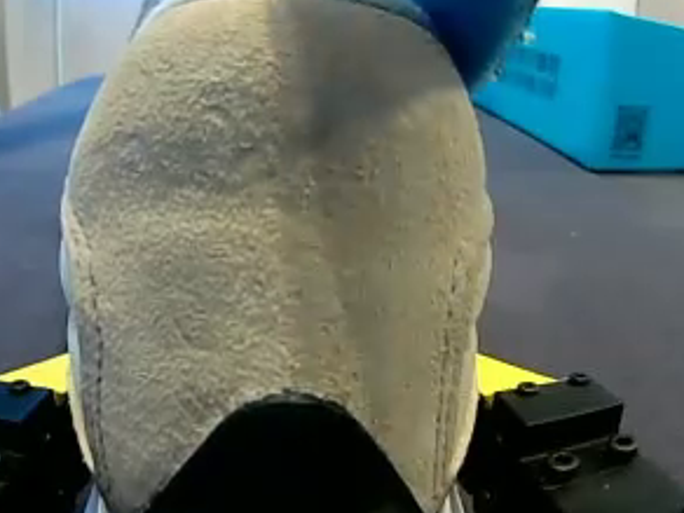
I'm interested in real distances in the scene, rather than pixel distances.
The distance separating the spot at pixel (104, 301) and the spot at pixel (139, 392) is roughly 1.5cm.
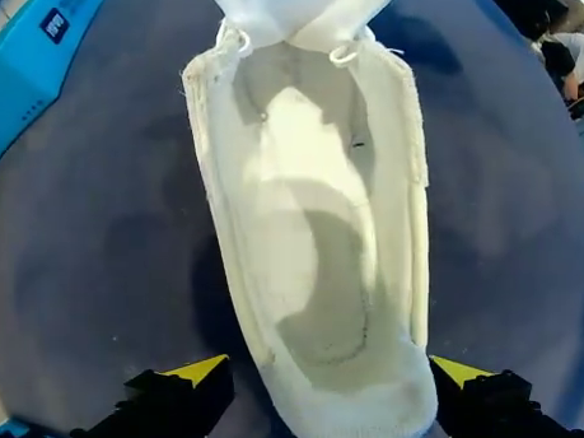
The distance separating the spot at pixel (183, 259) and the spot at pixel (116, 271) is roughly 6.5cm.
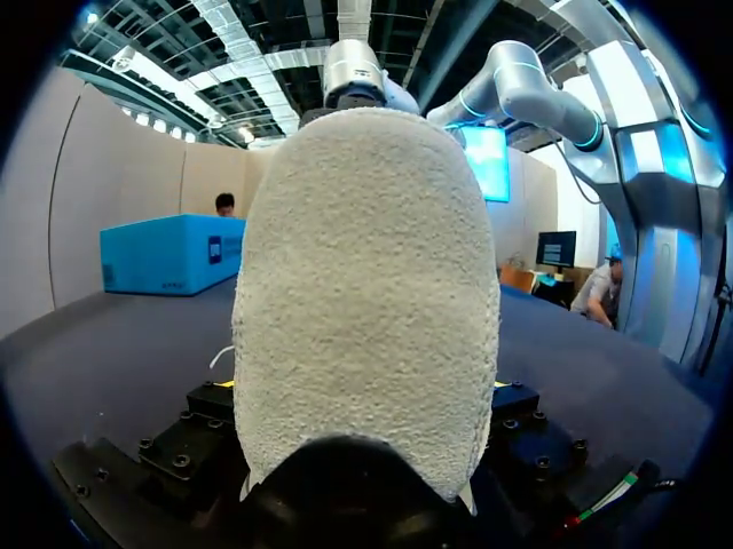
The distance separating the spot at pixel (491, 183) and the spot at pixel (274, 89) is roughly 418.7cm.
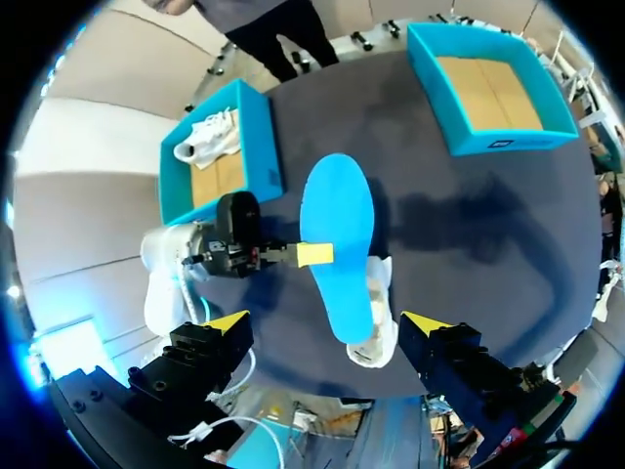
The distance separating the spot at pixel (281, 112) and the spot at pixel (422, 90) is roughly 37.1cm.
